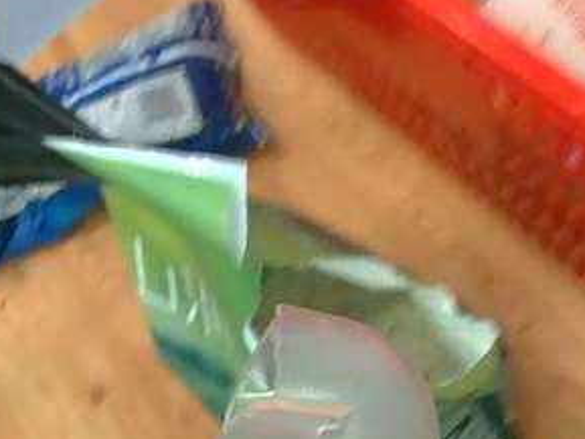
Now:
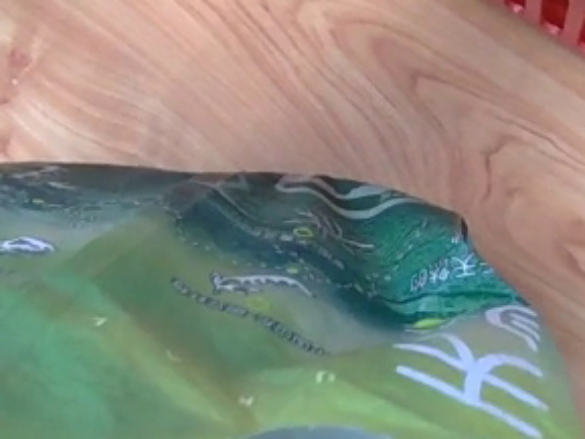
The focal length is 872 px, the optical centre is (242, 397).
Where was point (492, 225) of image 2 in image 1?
[515, 368]
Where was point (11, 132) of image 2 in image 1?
hidden
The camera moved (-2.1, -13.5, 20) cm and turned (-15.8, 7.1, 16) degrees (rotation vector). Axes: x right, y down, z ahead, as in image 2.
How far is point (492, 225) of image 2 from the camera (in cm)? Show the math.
Match in image 1: (515, 368)
Lens distortion: small
Without the rotation = (515, 368) rotated by (15.8, -7.1, -16) degrees = (360, 63)
Disparity in y = 63 - 225 = -162 px
Pixels from centre = 63 - 397 = -334 px
Depth = (focal length · move down - pixels from centre · move ahead) / disparity = (872 · (-13.5) - (-334) · 20) / (-162) = (-11772 - (-6680)) / (-162) = -5092 / (-162) = 31.4 cm
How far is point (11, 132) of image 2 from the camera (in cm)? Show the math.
Match in image 1: hidden, so can't triangulate
Depth ≈ 37.4 cm
